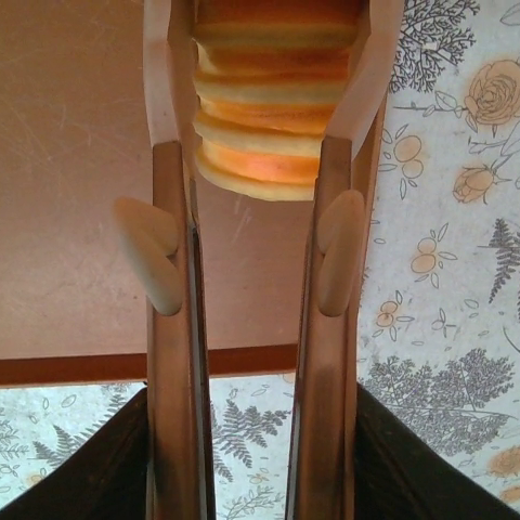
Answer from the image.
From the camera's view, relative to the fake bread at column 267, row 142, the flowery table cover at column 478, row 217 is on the right.
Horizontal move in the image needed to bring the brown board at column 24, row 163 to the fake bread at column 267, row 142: right.
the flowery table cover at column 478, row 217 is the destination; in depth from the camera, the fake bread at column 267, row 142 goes farther
